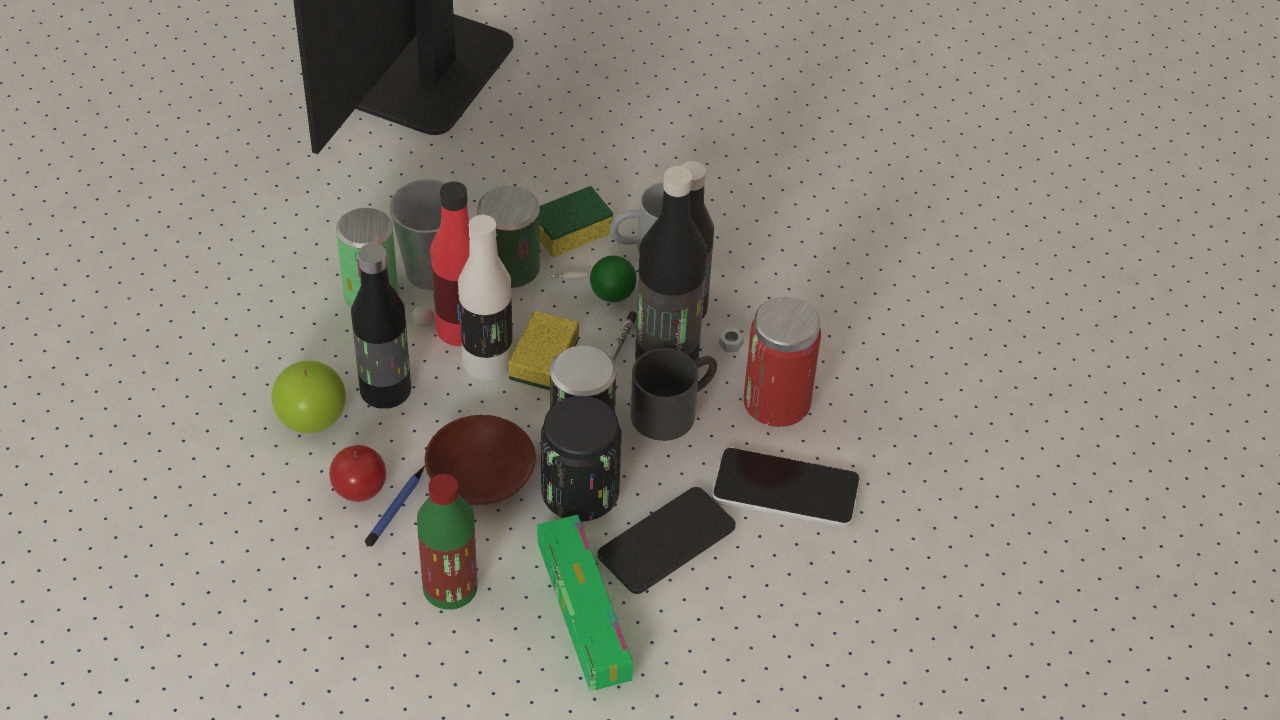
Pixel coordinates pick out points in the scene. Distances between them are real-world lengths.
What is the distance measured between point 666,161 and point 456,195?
1.477 ft

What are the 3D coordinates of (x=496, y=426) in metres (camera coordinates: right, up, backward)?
(-0.163, -0.076, -2.377)

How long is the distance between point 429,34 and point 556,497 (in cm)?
72.5

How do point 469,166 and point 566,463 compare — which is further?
point 469,166

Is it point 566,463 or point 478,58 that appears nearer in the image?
point 566,463

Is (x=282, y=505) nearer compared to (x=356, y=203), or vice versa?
(x=282, y=505)

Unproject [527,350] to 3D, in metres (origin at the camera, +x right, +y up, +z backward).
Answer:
(-0.132, 0.011, -2.444)

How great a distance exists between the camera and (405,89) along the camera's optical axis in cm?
275.9

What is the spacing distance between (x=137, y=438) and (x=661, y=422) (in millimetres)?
598

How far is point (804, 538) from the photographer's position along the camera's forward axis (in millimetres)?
2320

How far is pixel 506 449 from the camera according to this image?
2375 millimetres

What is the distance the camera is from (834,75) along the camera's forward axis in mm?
2816

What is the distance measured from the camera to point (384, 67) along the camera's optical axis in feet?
8.74

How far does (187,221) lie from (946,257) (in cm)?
94.7

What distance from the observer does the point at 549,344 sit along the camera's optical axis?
8.041 ft

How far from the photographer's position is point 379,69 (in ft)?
8.70

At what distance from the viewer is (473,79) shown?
277.5 cm
